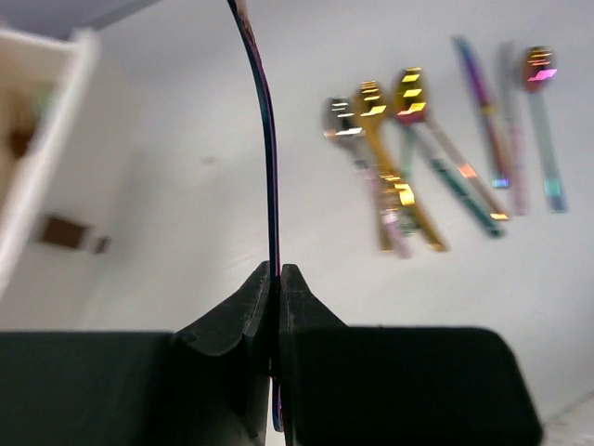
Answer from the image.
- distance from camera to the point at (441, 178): 44 cm
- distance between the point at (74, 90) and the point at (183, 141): 21 cm
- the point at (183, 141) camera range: 46 cm
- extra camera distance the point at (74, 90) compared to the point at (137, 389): 22 cm
